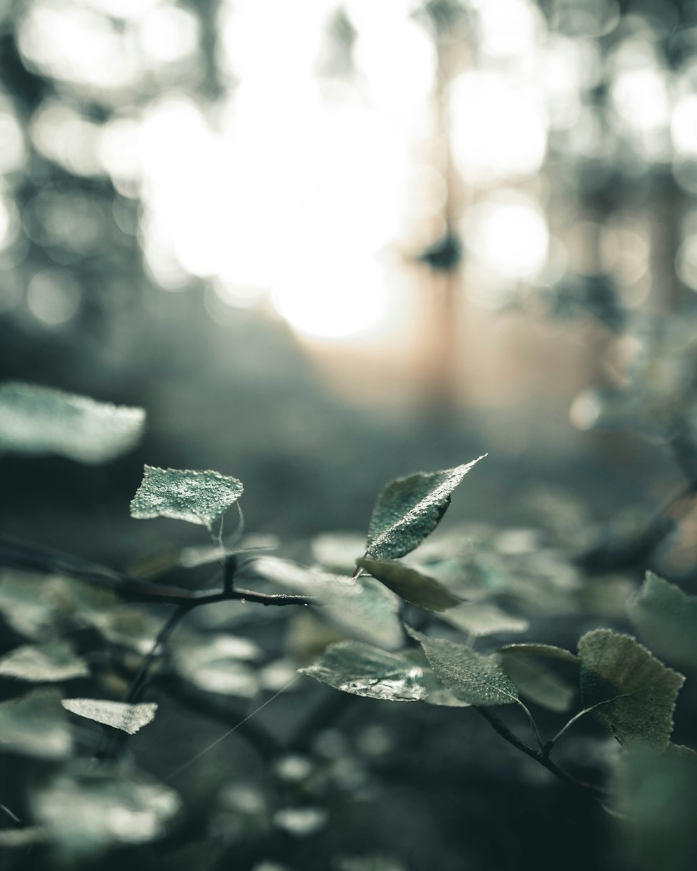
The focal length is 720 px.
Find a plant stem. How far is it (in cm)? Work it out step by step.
Position in the image: (139, 681)
Edges: (97, 761), (185, 603)
Apparent size = √((185 - 97)² + (761 - 603)²) = 181 px
Actual size ≈ 6.2 cm
Depth = focal length × actual size / apparent size = 720 × 6.2 / 181 = 24.7 cm
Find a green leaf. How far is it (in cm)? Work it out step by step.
Position in the image: (379, 674)
Edges: (299, 669), (461, 702)
Apparent size = √((461 - 299)² + (702 - 669)²) = 165 px
Actual size ≈ 5.0 cm
Depth = focal length × actual size / apparent size = 720 × 5.0 / 165 = 21.8 cm
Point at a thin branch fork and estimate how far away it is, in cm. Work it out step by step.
Position in the image: (537, 754)
Edges: (475, 709), (603, 798)
Apparent size = √((603 - 475)² + (798 - 709)²) = 156 px
Actual size ≈ 4.5 cm
Depth = focal length × actual size / apparent size = 720 × 4.5 / 156 = 20.8 cm
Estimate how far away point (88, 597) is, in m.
0.325
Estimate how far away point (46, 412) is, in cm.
27.6
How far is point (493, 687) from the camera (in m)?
0.211
